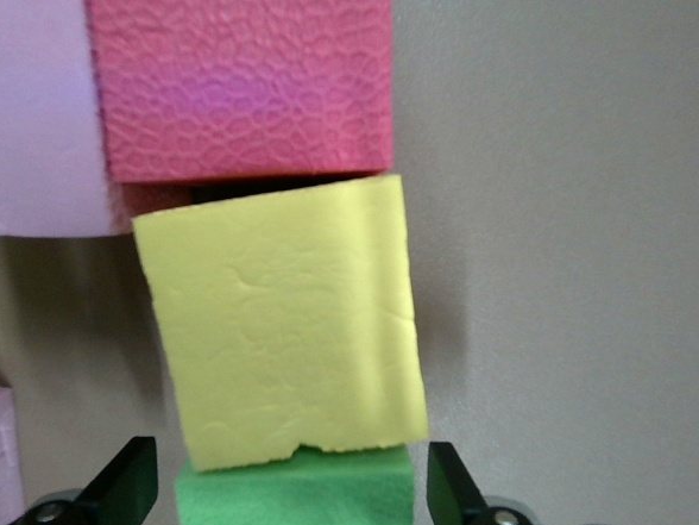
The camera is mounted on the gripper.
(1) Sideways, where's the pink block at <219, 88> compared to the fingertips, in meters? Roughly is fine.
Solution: 0.01 meters left.
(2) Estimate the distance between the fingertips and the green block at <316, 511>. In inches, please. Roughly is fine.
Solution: 2 inches.
